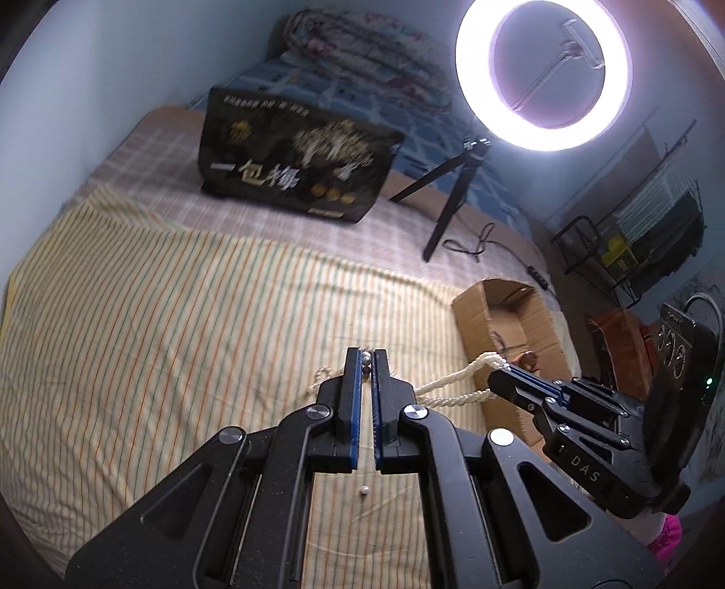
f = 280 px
For this image, determine the depth of the spot at pixel column 311, row 426.

It's about 73 mm away.

closer one? the spot at pixel column 448, row 67 / the spot at pixel column 323, row 265

The nearer one is the spot at pixel column 323, row 265.

From where this photo was taken, how far away is the spot at pixel column 289, row 177?

317 mm from the camera.

How far away does the spot at pixel column 548, row 402 sit from the point where this was shot?

I'd say 134 mm.

Please identify which of the spot at pixel column 343, row 504 and the spot at pixel column 234, row 63 is nearest the camera.

Pretty sure it's the spot at pixel column 343, row 504.

Can you estimate how far the spot at pixel column 548, row 402 is from the spot at pixel column 311, row 426?

About 146 mm, straight-line.

